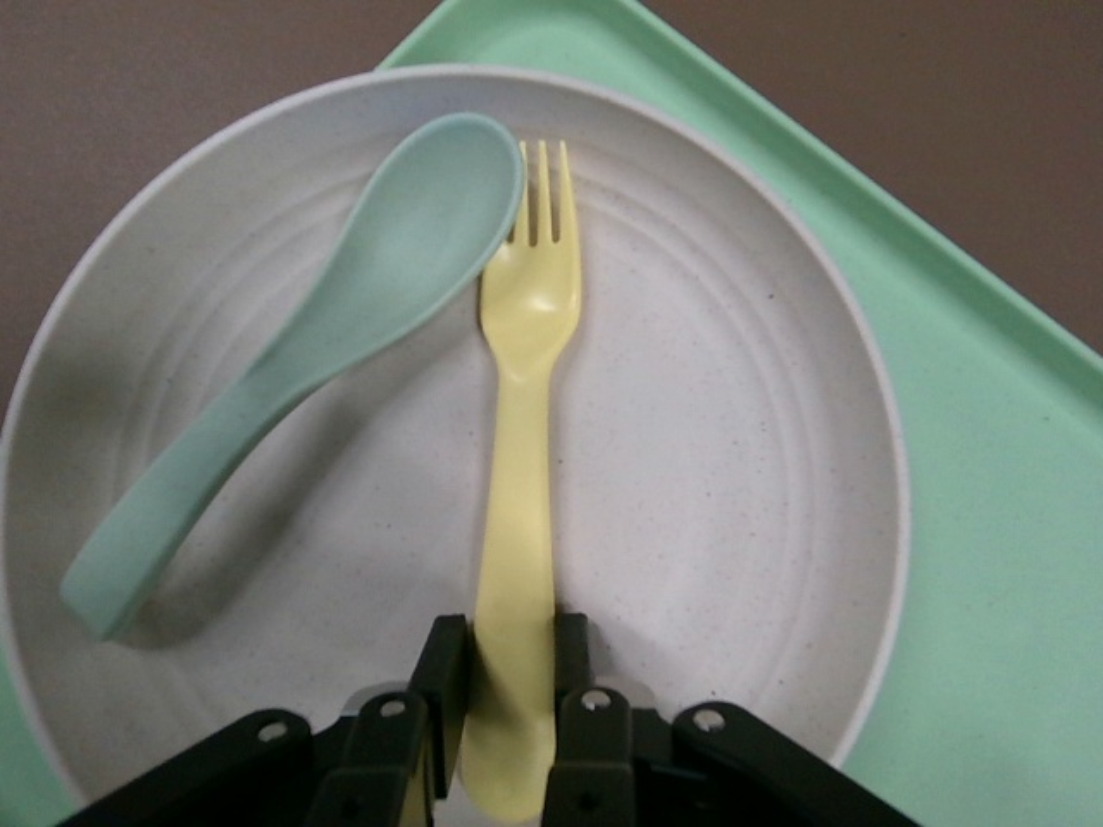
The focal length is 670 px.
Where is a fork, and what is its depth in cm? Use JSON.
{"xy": [529, 297], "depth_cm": 17.3}
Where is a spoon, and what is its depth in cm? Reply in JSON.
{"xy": [435, 214], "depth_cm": 17.0}
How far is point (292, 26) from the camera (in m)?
0.195
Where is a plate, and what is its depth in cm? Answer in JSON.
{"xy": [729, 472], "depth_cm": 16.9}
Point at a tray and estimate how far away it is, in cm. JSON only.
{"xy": [983, 733], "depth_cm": 16.1}
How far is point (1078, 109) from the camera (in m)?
0.188
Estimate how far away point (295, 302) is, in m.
0.172
